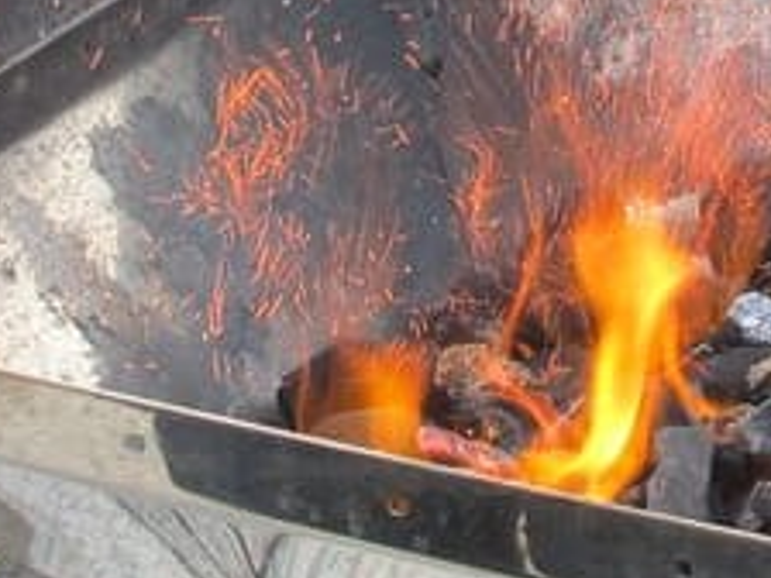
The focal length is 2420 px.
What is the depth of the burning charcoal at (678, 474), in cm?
205.5
